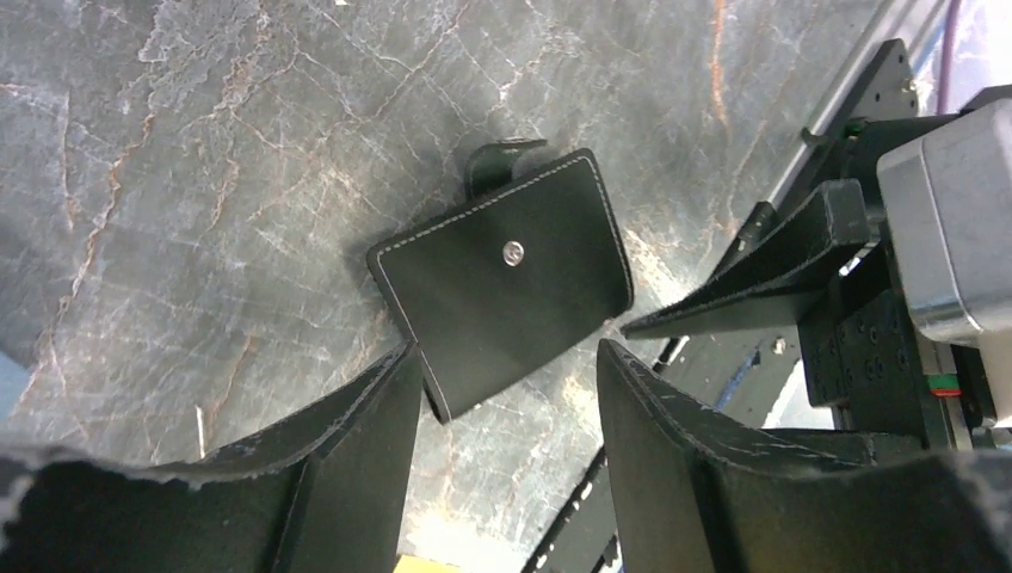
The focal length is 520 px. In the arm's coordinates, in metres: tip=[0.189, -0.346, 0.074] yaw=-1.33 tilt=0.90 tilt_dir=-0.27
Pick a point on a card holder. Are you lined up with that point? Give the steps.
Card holder: pixel (501, 281)
Going straight down, the gripper lands at: (439, 324)
Offset right in the image ≈ 0.026 m
Offset up in the image ≈ 0.015 m
Image right, in the arm's axes = (cos(yaw), sin(yaw)) = (cos(-1.33), sin(-1.33)) = (0.238, -0.971)
Image up, in the arm's axes = (-sin(yaw), cos(yaw)) = (0.971, 0.238)
Move = offset right × image right + offset up × image up = 0.026 × (0.238, -0.971) + 0.015 × (0.971, 0.238) = (0.021, -0.022) m
Goal = tip + move = (0.189, -0.346) + (0.021, -0.022) = (0.210, -0.368) m
Distance to move = √(0.021² + (-0.022)²) = 0.030 m
Lined up (within 0.02 m)? 0.030 ≥ 0.02, so no
